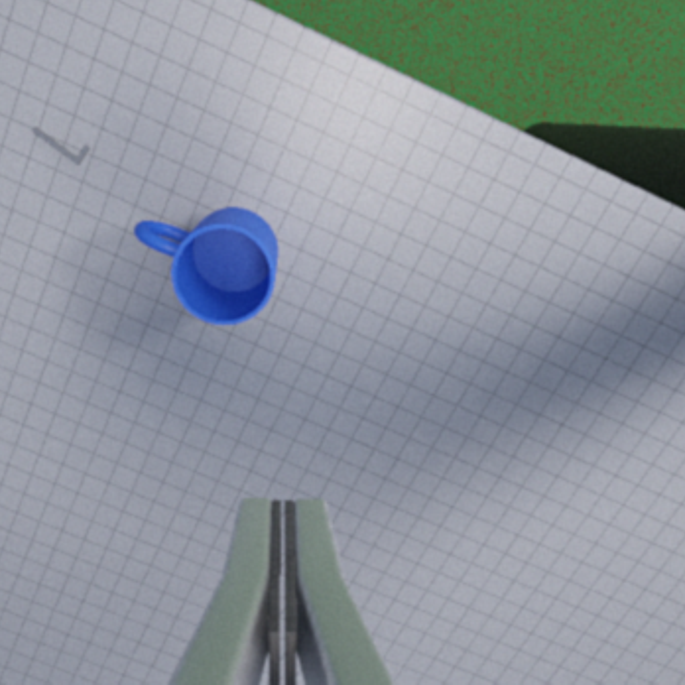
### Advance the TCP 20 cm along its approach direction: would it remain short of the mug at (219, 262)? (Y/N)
Y

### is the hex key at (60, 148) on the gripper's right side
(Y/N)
N

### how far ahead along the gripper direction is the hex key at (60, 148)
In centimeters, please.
Still 36.5 cm.

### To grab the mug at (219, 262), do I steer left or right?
The answer is left.

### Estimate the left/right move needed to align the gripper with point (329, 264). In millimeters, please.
From here, 36 mm right.

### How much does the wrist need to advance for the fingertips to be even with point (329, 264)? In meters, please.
0.365 m or so.

